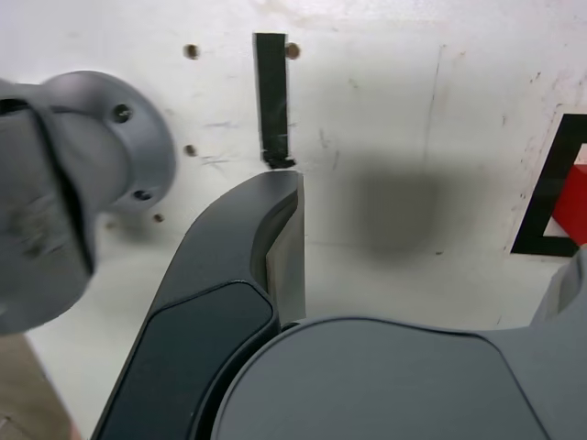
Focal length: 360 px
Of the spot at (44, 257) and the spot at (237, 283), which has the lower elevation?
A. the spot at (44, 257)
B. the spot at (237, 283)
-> A
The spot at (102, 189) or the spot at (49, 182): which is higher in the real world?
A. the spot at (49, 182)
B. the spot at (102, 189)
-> A
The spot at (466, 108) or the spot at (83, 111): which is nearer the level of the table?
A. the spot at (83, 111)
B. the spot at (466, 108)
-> B
